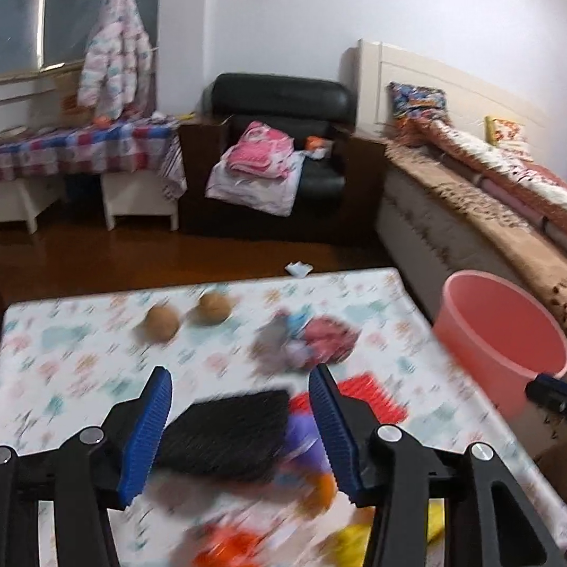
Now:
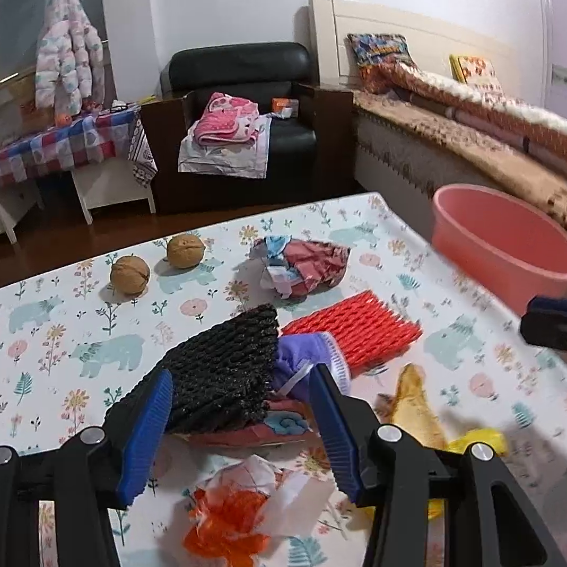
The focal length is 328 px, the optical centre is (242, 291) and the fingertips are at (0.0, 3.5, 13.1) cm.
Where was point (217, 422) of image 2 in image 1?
[229, 471]
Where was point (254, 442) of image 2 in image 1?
[259, 493]
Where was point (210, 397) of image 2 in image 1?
[224, 449]
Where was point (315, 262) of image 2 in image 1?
[327, 342]
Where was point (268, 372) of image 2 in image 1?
[277, 438]
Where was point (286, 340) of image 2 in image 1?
[294, 413]
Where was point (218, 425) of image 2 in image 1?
[230, 474]
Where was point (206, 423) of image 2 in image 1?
[219, 470]
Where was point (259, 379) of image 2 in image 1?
[269, 443]
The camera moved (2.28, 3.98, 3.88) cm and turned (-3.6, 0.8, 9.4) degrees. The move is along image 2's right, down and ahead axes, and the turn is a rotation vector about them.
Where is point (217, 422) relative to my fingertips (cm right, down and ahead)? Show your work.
Same point in image 1: (229, 471)
Lens distortion: too large to triangulate
Depth ~ 14.2 cm
Right of the camera ~ -1.2 cm
Down from the camera ~ 6.0 cm
From the fingertips = (right, down, depth) - fingertips = (-1.2, 6.0, 14.2) - (0.0, 3.5, 13.1) = (-1.2, 2.5, 1.1) cm
Would the fingertips close on that exact spot? no
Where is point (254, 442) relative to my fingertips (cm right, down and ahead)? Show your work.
Same point in image 1: (259, 493)
Lens distortion: too large to triangulate
Depth ~ 17.2 cm
Right of the camera ~ 0.6 cm
Down from the camera ~ 8.6 cm
From the fingertips = (right, down, depth) - fingertips = (0.6, 8.6, 17.2) - (0.0, 3.5, 13.1) = (0.6, 5.1, 4.1) cm
Would the fingertips close on that exact spot? no
